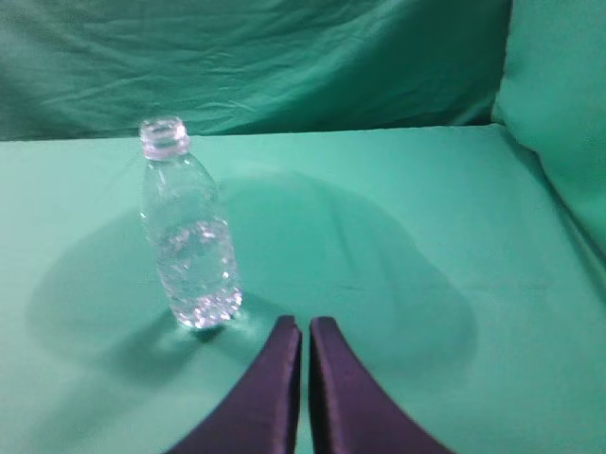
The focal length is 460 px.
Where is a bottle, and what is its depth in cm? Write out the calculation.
Location: (186, 227)
Edge pixels: (146, 233), (221, 211)
Apparent size = √((221 − 146)² + (233 − 211)²) = 78 px
Actual size ≈ 5.6 cm
Distance from the camera = focal length × actual size ÷ apparent size = 460 × 5.6 ÷ 78 = 33.0 cm
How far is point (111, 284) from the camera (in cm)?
45.4
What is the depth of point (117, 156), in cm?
69.8
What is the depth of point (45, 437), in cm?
32.5
